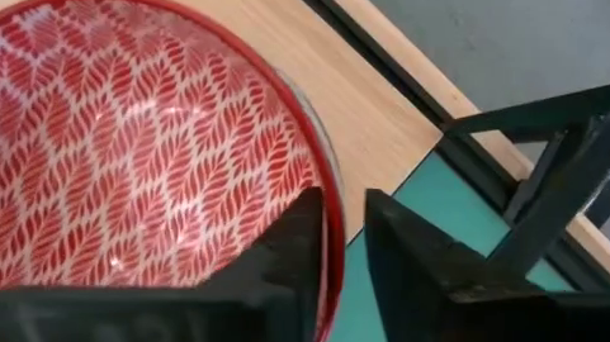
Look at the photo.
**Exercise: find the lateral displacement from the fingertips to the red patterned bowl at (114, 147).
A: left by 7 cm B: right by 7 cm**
A

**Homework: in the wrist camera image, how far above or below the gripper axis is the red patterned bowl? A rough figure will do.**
Up by 1 cm.

